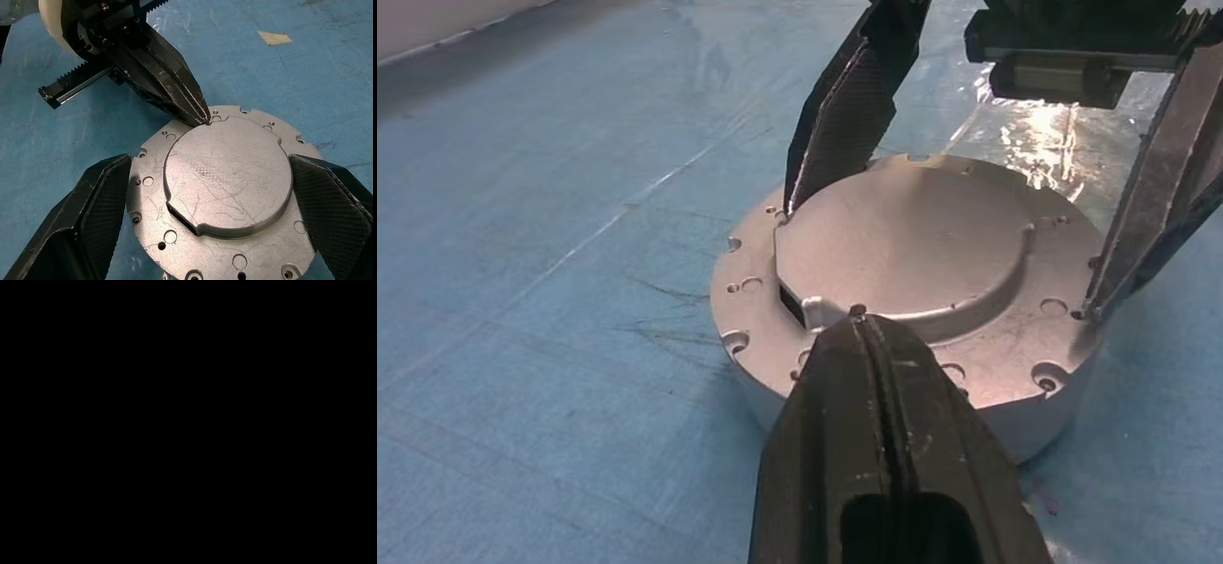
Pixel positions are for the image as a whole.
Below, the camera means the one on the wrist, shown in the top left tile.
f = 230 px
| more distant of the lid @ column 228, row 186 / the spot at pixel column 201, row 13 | spot at pixel column 201, row 13 |
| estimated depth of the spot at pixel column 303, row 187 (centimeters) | 9 |
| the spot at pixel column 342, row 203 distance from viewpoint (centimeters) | 7 |
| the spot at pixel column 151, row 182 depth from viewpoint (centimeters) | 10 |
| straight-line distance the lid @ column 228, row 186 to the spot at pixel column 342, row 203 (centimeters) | 4 |
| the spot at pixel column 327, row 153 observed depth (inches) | 6 |
